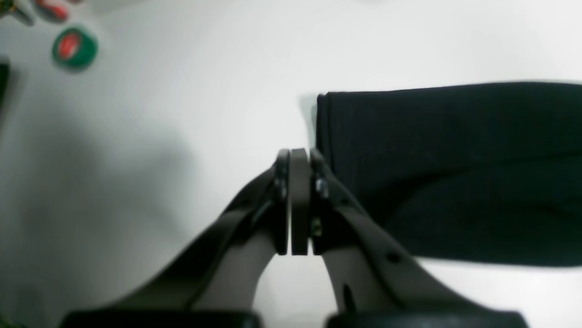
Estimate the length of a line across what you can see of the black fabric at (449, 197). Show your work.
Actual size ≈ 15.8 cm
Edges: (449, 87), (449, 258)
Apparent size = 258 - 87 = 171 px
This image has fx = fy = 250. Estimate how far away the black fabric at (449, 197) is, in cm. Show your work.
Distance = focal length * actual size / apparent size = 250 * 15.8 / 171 = 23.1 cm
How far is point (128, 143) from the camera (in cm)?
27.1
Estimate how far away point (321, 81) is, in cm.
26.3
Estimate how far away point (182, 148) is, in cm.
26.5
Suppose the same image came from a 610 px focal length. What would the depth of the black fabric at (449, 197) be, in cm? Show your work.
Distance = focal length * actual size / apparent size = 610 * 15.8 / 171 = 56.4 cm
